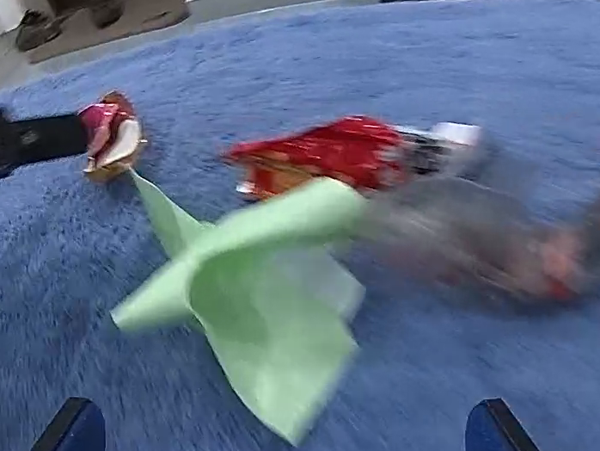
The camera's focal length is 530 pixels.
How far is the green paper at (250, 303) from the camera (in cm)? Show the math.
Real span ≈ 6.9 cm
Edge pixels: (136, 291), (350, 315)
Span in pixels = √((350 − 136)² + (315 − 291)²) = 215 px
Distance = focal length × real span ÷ span in pixels = 530 × 6.9 ÷ 215 = 17.0 cm
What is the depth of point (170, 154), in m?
0.27
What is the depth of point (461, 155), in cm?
19.6
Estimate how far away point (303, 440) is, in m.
0.15
